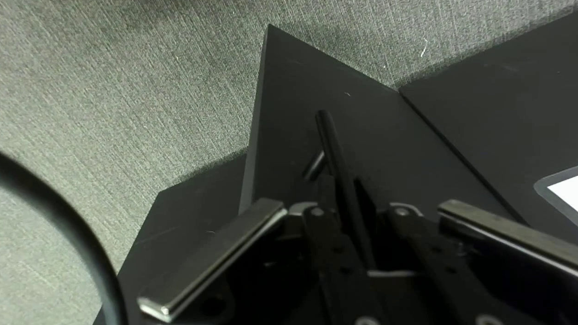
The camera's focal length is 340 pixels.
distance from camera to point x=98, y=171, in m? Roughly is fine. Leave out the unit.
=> 0.97
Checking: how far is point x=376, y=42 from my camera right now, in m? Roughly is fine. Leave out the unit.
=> 0.80
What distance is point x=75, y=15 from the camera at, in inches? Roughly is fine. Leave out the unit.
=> 30
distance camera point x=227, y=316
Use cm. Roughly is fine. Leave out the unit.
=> 9
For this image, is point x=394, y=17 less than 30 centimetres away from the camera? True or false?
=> false
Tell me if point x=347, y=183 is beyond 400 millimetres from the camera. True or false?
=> false
